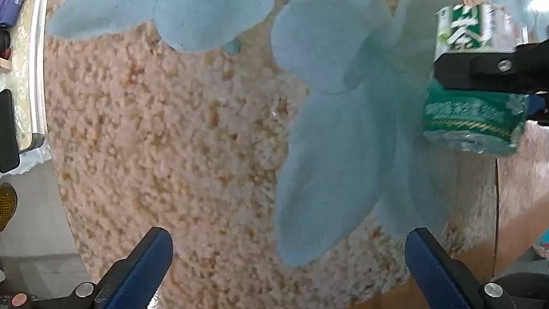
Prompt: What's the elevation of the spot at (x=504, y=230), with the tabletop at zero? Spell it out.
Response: Zero centimetres.

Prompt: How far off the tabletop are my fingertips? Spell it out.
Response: Three centimetres.

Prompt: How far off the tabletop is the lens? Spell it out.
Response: Sixteen centimetres.

